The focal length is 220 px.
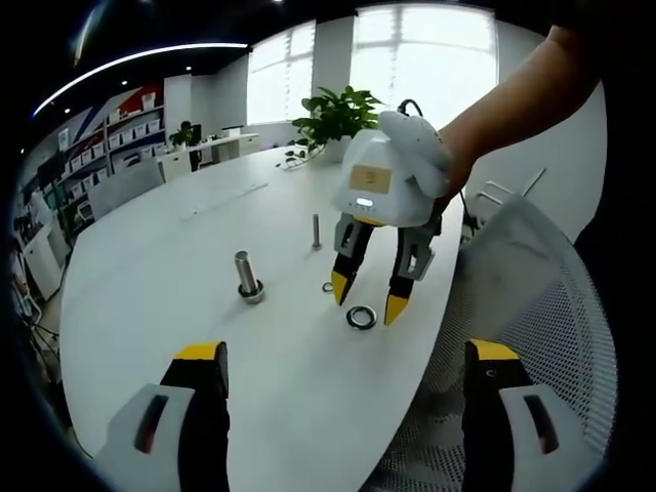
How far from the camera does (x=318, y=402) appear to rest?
6.36 inches

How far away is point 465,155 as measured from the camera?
170mm

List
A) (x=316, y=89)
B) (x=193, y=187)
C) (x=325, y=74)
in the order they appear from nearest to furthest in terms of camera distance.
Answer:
(x=193, y=187)
(x=325, y=74)
(x=316, y=89)

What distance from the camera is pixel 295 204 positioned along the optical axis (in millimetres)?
515

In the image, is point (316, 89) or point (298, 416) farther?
point (316, 89)

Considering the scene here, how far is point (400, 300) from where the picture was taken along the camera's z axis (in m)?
0.209

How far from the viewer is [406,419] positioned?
5.75 inches

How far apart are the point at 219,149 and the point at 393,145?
3.336m

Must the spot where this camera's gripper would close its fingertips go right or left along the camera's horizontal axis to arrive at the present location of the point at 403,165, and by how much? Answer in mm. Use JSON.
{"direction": "right", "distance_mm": 33}

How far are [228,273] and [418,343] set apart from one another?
280mm

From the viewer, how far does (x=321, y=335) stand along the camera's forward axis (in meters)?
0.225

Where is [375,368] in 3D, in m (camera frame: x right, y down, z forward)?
(0.036, 0.117, 0.193)

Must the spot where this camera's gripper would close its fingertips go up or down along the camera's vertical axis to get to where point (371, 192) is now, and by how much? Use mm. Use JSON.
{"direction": "up", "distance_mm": 93}

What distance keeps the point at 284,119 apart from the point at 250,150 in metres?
0.787

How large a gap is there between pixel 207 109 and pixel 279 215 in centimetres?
522.8

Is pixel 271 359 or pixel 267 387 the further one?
pixel 271 359

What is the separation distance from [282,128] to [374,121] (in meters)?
2.897

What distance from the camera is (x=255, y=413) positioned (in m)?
0.144

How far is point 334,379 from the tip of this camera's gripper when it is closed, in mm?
93

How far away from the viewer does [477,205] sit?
1338 millimetres

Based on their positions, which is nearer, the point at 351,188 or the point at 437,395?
the point at 351,188

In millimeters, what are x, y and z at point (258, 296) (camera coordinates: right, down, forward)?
(-101, 57, 254)

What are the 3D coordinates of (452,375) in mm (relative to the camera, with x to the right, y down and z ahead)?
(117, 129, 176)

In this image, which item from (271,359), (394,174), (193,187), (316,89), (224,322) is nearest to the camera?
(394,174)

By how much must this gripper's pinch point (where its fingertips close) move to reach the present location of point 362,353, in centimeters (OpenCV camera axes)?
(2.0, 4.8, 9.3)

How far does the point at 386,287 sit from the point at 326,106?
0.826 meters

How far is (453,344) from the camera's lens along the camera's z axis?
0.694 ft
